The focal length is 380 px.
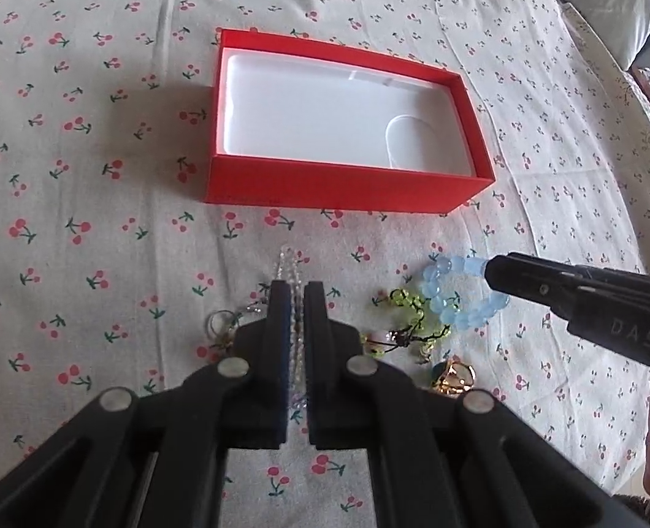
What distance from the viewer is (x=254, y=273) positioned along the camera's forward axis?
214mm

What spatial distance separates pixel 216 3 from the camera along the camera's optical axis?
0.245 m

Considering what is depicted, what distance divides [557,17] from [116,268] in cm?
68.8

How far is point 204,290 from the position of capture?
200 mm

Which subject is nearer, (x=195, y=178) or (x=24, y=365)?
(x=24, y=365)

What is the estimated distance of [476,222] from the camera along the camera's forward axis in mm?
282

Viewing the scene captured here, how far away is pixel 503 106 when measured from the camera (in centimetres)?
34.4

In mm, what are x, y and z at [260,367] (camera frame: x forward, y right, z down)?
(84, -14, 24)

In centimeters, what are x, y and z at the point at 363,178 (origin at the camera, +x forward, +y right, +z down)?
(20.2, 2.1, -4.6)

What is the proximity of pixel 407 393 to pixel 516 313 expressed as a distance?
235 millimetres

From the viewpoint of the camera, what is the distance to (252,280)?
8.37 inches

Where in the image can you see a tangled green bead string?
[412, 304]

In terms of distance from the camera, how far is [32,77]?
18.0cm

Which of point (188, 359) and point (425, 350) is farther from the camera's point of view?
point (425, 350)

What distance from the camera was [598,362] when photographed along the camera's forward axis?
0.290 m

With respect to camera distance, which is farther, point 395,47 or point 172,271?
point 395,47

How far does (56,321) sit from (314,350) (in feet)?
0.500

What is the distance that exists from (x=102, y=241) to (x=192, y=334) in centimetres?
7.1
